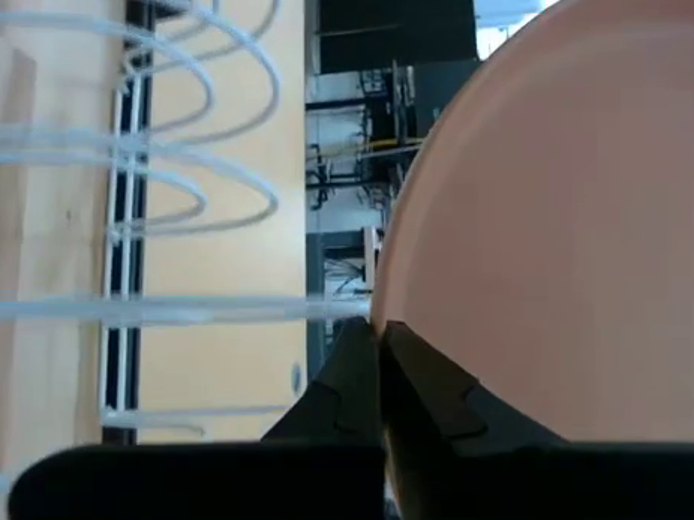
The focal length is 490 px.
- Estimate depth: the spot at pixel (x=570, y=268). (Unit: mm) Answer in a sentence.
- Relative to the camera, the spot at pixel (x=570, y=268) sits at a depth of 135 millimeters.
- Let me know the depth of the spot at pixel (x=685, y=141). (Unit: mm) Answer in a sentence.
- The camera's distance to the spot at pixel (x=685, y=141) comes out to 142 millimeters.
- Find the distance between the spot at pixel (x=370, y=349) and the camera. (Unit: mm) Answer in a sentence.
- In this image, the depth of the spot at pixel (x=370, y=349) is roughly 87 millimeters.
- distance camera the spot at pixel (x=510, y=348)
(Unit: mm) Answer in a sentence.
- From where the picture was taken, the spot at pixel (x=510, y=348) is about 128 millimeters away.
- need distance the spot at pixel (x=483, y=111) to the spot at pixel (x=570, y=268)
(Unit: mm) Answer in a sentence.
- The distance of the spot at pixel (x=483, y=111) from the spot at pixel (x=570, y=268) is about 50 millimeters.
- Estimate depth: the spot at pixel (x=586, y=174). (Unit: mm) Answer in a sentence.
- As far as I can tell, the spot at pixel (x=586, y=174) is 136 millimeters from the camera.
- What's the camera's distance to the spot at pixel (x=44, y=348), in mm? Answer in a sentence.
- Relative to the camera, the spot at pixel (x=44, y=348) sits at a depth of 332 millimeters.
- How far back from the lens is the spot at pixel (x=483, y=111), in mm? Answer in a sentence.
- Seen from the camera, the spot at pixel (x=483, y=111) lies at a depth of 123 millimeters.
